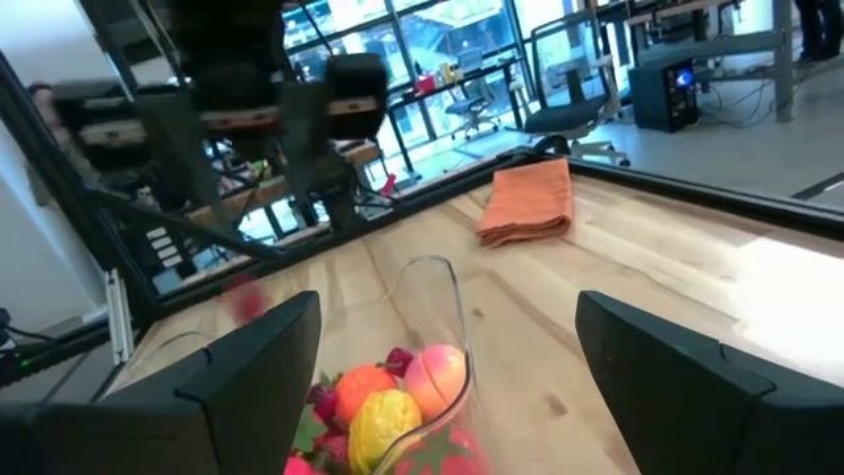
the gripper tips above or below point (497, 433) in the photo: above
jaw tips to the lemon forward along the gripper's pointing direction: 12 centimetres
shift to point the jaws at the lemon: 3 centimetres left; 15 centimetres down
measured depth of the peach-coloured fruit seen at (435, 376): 30 centimetres
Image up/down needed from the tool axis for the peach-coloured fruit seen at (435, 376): down
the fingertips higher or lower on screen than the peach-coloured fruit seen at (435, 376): higher
